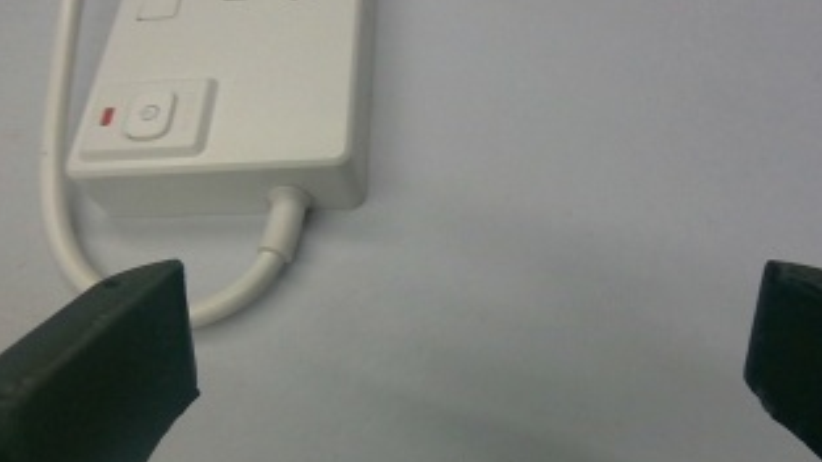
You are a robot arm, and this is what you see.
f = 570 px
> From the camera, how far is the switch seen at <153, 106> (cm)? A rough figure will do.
17 cm
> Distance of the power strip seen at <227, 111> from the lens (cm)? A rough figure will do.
17 cm
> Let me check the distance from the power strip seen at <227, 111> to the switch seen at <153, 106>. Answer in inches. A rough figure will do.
1 in
